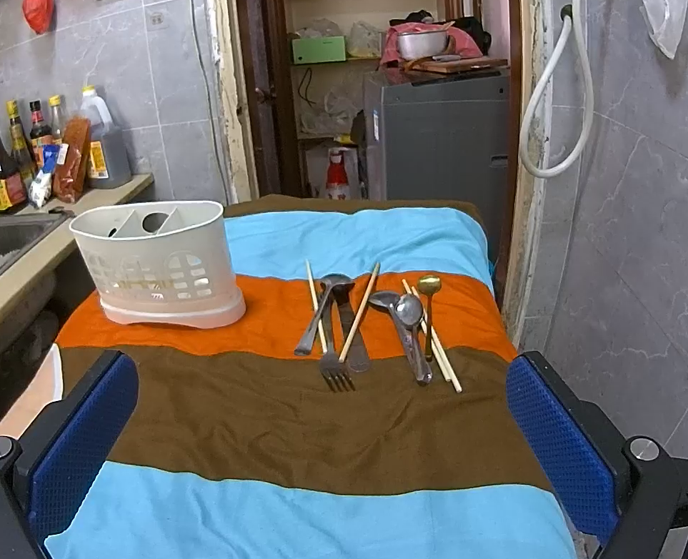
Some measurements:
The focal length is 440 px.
Operator: How much distance separates the camera from the cloth-covered table at <309, 436> in mm?
Robot: 341
Operator: The spot at pixel <59, 219>: more than 500 mm from the lens or not? (yes/no)
Robot: Yes.
Operator: Depth check: is the gold spoon at <429, 287> in front of the white plastic utensil caddy at <158, 265> from the camera's point of view? (yes/no)
Robot: No.
Operator: the camera and the fork at <333, 368> less than 200 mm apart? (yes/no)
Robot: No.
Operator: If you measured from the camera, would the spot at pixel <106, 338> or the spot at pixel <15, 97> be closer?
Robot: spot at pixel <106, 338>
Operator: Find how much deeper the spot at pixel <517, 189> is than the spot at pixel <450, 472> in this image. Use mm.
Robot: 752
